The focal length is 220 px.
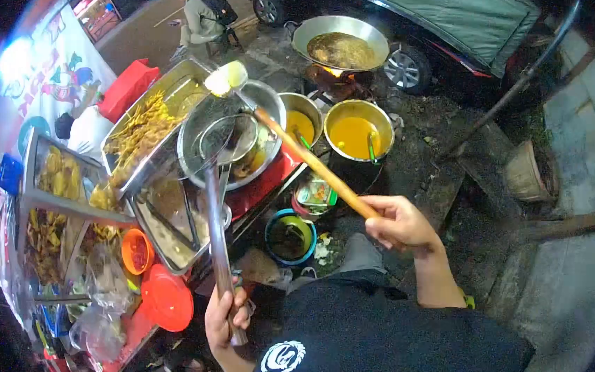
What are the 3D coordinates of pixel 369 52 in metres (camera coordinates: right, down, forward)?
(0.409, -0.784, 1.027)

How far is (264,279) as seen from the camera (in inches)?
37.86

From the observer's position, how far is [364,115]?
104.5cm

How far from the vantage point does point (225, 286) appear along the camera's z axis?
0.319 m

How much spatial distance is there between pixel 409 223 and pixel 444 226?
1437mm

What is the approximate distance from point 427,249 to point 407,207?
0.081 m

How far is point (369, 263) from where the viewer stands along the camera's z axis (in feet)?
2.025

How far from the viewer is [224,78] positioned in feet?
1.648

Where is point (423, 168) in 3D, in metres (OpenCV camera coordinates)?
(1.056, -0.151, 1.589)

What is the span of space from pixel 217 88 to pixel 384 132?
84.7cm

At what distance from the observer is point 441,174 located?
4.905ft

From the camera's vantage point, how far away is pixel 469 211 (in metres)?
1.303

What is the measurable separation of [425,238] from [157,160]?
814 millimetres

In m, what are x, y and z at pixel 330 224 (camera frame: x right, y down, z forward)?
(0.230, 0.274, 1.494)

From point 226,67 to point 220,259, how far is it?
490mm

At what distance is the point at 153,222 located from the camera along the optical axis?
1.858ft

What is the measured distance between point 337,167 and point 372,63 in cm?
69.9

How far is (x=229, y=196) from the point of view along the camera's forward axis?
619 millimetres
